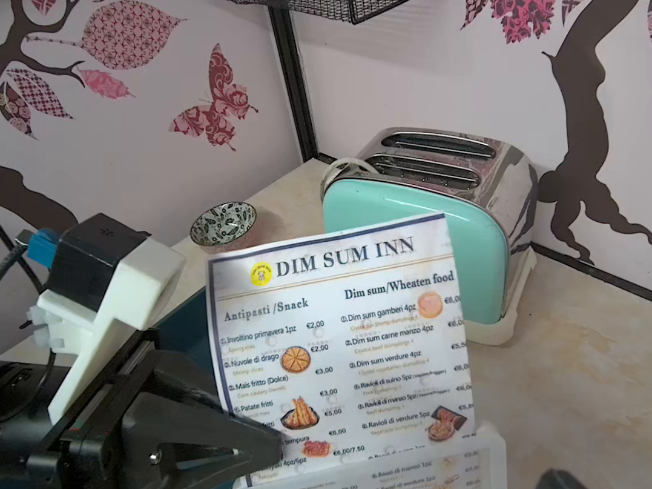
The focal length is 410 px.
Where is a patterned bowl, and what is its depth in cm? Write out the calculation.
Pixel: (223, 225)
Edges: (190, 236), (256, 213)
Apparent size = sqrt((256 - 190)^2 + (236 - 213)^2) = 70 px
Real size ≈ 12.3 cm
Distance = focal length * real size / apparent size = 410 * 12.3 / 70 = 72.0 cm
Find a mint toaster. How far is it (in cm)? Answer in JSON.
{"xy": [416, 172], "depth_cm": 48.9}
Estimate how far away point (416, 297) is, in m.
0.223
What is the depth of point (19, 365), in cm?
23.4
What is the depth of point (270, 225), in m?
0.790
